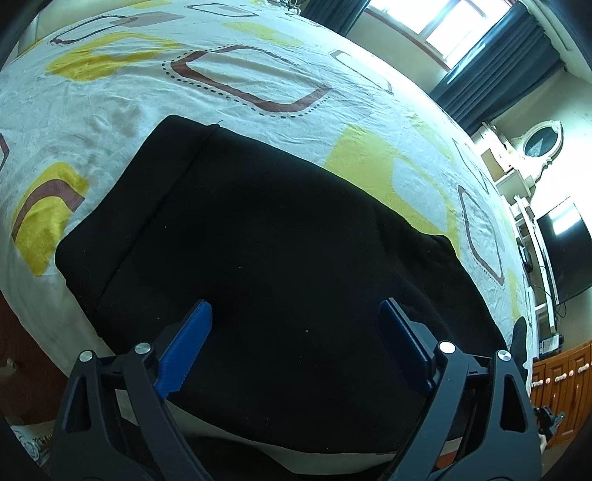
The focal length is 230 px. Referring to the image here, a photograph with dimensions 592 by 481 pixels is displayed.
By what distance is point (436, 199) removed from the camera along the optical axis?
30.4 centimetres

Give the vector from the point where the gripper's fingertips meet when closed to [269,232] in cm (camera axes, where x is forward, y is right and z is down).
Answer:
(0.1, -1.5, -3.9)

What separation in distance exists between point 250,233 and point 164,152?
8.1cm

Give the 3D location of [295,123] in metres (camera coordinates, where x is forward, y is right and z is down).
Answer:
(0.226, 0.000, -0.126)

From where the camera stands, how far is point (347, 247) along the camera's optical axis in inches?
5.90

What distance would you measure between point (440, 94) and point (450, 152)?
2388 millimetres

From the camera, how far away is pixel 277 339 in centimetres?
10.9

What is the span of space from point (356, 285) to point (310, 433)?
97 mm

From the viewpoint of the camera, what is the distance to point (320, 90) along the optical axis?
0.30 meters

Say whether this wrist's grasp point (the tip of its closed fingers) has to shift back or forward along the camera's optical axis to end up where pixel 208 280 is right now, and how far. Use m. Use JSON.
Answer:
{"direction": "back", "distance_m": 0.020}

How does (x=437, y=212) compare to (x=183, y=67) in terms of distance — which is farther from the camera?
(x=437, y=212)

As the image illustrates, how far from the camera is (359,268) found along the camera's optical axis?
0.15 meters

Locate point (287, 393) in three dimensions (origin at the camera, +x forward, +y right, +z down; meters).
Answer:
(0.098, -0.004, 0.080)

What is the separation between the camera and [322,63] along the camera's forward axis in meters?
0.41

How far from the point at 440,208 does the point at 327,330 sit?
0.949ft

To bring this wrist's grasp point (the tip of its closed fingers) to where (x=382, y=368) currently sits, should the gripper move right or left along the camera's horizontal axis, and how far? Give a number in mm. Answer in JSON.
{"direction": "right", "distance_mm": 56}

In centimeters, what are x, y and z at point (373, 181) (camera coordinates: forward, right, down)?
(23.7, 8.7, -6.3)

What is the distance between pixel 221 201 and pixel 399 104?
0.60 meters

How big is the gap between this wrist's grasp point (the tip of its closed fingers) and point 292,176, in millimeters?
79

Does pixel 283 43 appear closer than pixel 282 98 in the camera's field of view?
No

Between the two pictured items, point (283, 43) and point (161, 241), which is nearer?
point (161, 241)

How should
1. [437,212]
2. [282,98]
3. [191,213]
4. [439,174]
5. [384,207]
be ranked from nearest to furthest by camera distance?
[191,213] → [384,207] → [282,98] → [437,212] → [439,174]

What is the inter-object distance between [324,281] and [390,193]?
0.530ft

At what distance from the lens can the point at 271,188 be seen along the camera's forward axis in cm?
14.1

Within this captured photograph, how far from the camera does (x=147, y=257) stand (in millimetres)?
101

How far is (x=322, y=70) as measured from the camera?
0.37 m

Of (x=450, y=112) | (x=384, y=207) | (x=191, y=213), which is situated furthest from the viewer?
(x=450, y=112)
